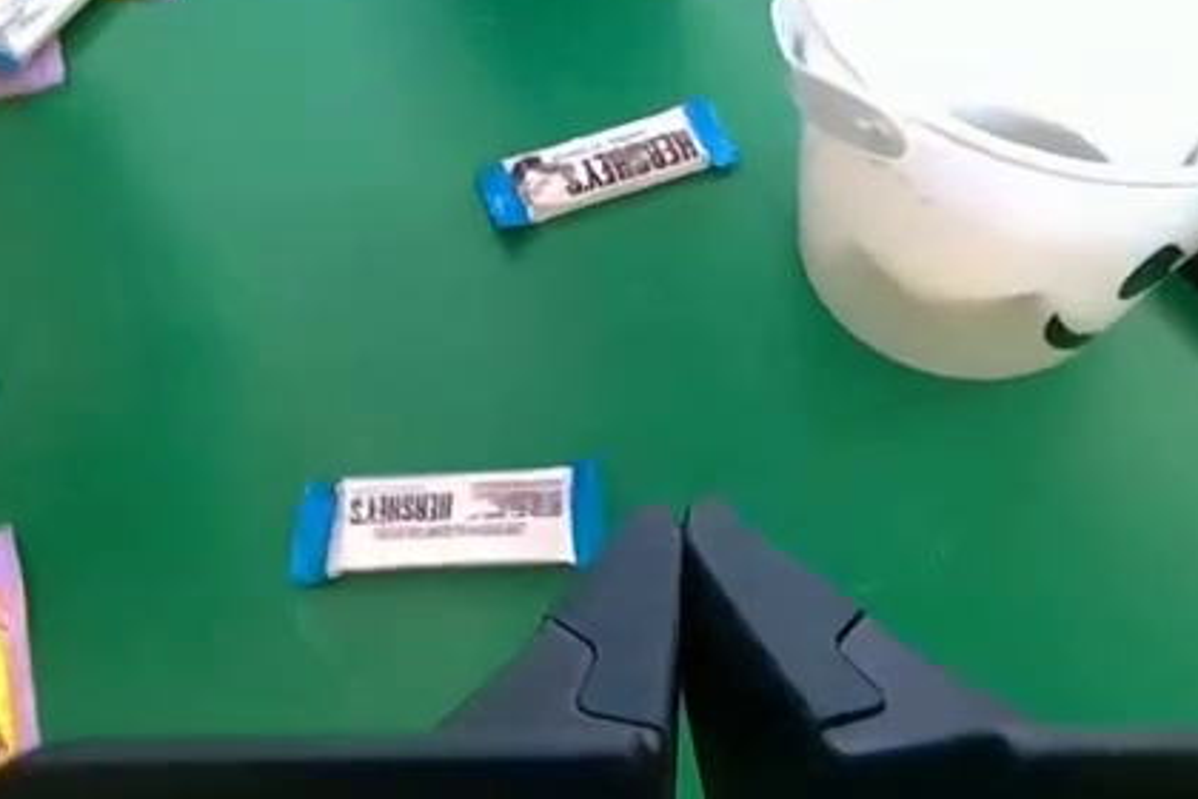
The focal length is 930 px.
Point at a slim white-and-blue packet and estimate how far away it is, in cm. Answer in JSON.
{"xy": [454, 520], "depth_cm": 27.3}
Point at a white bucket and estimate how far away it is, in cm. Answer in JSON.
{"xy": [1088, 38], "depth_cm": 30.5}
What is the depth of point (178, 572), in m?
0.28
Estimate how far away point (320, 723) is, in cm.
25.3
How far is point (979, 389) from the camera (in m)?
0.30
